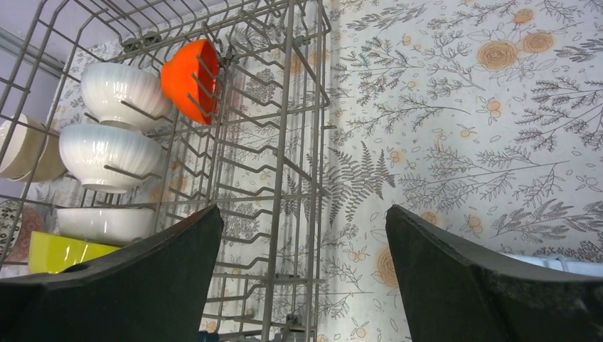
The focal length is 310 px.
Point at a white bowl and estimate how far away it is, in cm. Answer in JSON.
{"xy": [94, 145], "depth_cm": 35.1}
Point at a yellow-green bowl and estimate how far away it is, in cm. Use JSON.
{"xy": [57, 252], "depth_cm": 32.4}
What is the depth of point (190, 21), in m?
0.568
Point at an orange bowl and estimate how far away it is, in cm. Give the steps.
Location: (178, 83)
Opposite edges: (187, 117), (191, 42)
Apparent size = √((191 - 187)² + (117 - 42)²) = 75 px
Real size ≈ 9.3 cm
Distance from the camera = focal length × real size / apparent size = 310 × 9.3 / 75 = 38.4 cm
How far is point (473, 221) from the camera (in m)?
0.308
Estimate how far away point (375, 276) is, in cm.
32.6
